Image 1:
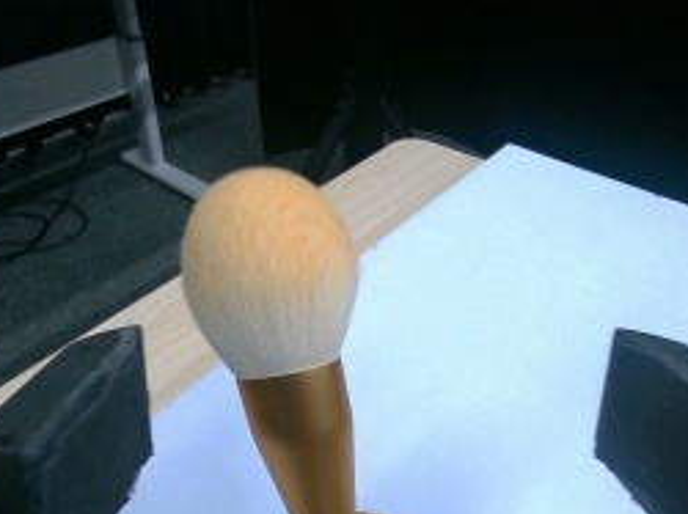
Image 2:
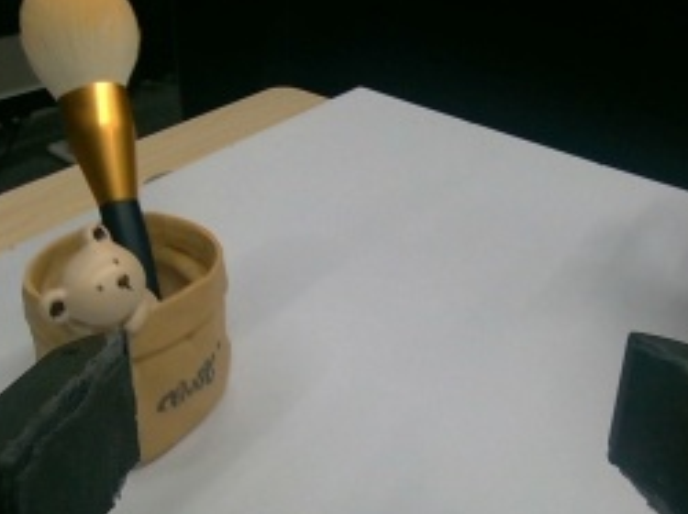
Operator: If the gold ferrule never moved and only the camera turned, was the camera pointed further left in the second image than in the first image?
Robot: No.
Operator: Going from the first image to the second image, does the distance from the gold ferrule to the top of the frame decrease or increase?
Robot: Decrease.
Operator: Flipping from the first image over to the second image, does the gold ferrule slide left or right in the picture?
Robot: Left.
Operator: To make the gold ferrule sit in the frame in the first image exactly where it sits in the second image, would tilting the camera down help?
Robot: Yes.
